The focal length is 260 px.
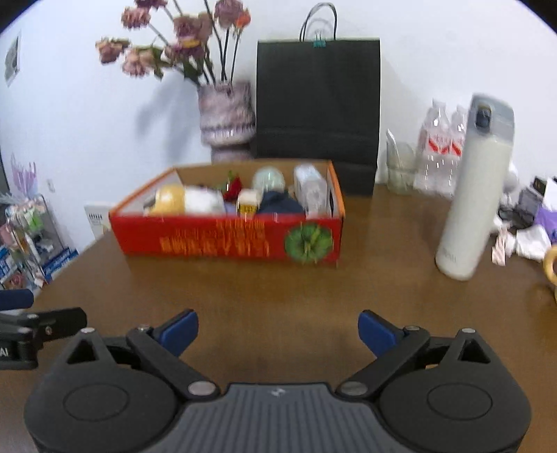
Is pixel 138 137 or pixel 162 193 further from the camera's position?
pixel 138 137

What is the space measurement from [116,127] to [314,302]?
2.909ft

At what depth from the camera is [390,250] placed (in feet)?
1.11

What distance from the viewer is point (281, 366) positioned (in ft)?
0.67

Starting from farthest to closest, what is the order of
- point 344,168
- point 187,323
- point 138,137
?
point 138,137 → point 344,168 → point 187,323

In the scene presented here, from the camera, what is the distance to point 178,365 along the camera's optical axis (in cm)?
6.4

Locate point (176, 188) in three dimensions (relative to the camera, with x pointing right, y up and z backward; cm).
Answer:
(-16.0, 9.7, -37.4)

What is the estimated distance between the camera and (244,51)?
0.47 metres

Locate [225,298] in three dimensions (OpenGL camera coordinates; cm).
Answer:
(-5.9, -5.2, -27.3)

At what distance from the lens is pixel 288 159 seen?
50.6 cm

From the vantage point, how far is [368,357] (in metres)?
0.20

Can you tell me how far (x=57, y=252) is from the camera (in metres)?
1.22

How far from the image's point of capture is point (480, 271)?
286mm

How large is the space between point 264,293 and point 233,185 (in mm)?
246

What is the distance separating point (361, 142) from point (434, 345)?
440mm

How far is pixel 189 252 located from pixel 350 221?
25.0 cm

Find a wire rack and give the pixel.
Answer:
(31, 236)

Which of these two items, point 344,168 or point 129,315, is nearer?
point 129,315
